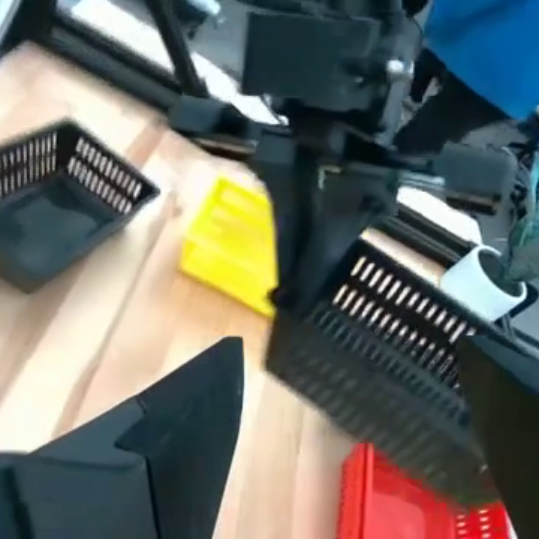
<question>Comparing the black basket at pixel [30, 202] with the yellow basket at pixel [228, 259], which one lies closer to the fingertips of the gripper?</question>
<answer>the yellow basket</answer>
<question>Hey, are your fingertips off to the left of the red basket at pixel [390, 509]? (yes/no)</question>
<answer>yes</answer>
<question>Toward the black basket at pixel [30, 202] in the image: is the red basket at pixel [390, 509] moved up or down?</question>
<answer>up</answer>
